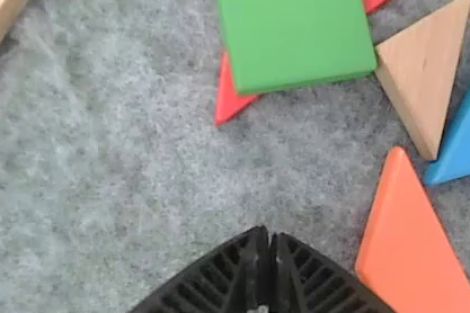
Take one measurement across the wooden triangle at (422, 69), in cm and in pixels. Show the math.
True span ≈ 2.2 cm
Opposite edges: (378, 59), (454, 76)
Span in the image = √((454 - 378)² + (76 - 59)²) = 78 px
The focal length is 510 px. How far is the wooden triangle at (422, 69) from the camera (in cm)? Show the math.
Depth = focal length × true span / span in the image = 510 × 2.2 / 78 = 14.4 cm
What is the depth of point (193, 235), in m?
0.131
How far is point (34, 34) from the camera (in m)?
0.126
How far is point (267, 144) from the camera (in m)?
0.137
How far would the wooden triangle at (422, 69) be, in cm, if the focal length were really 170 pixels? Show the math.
Depth = focal length × true span / span in the image = 170 × 2.2 / 78 = 4.8 cm
